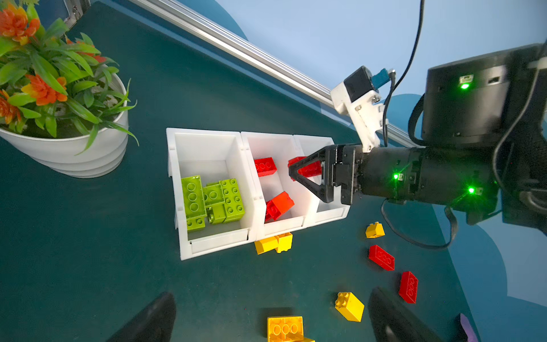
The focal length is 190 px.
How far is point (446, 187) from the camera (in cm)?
17.1
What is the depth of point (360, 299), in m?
0.416
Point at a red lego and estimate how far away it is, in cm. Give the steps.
Location: (379, 255)
Edges: (369, 249), (394, 267)
Size in the image = √((394 - 369)² + (267 - 249)²) = 31 px
True size ≈ 7.9 cm
Depth = focal length · true size / size in the image = 190 · 7.9 / 31 = 48.4 cm
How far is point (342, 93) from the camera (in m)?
0.221
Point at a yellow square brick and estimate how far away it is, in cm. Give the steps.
Location: (350, 307)
Edges: (342, 314), (357, 299)
Size in the image = √((357 - 342)² + (314 - 299)²) = 21 px
True size ≈ 4.1 cm
Depth = focal length · true size / size in the image = 190 · 4.1 / 21 = 37.1 cm
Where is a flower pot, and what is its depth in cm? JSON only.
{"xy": [54, 152], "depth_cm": 20.4}
